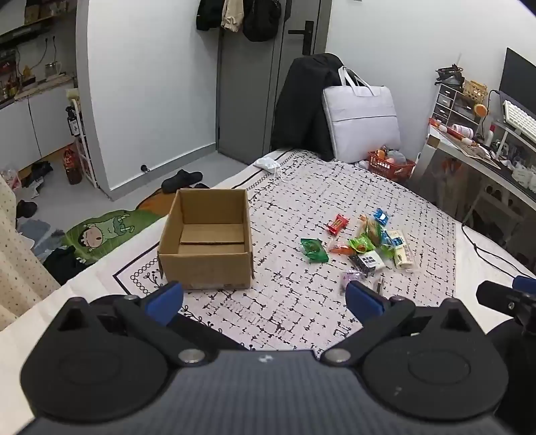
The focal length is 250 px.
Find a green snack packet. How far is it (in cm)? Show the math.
Location: (315, 251)
Edge pixels: (309, 238), (320, 262)
Size in the image = √((320 − 309)² + (262 − 238)²) = 26 px
Actual size ≈ 5.5 cm
Depth = focal length × actual size / size in the image = 250 × 5.5 / 26 = 52.9 cm
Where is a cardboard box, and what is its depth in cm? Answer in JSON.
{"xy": [187, 259], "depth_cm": 38.7}
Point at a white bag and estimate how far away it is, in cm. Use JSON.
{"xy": [360, 113], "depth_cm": 83.1}
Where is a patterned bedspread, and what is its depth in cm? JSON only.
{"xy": [293, 307], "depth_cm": 42.9}
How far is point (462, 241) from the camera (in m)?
0.598
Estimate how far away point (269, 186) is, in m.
0.735
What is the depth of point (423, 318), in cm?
7.9
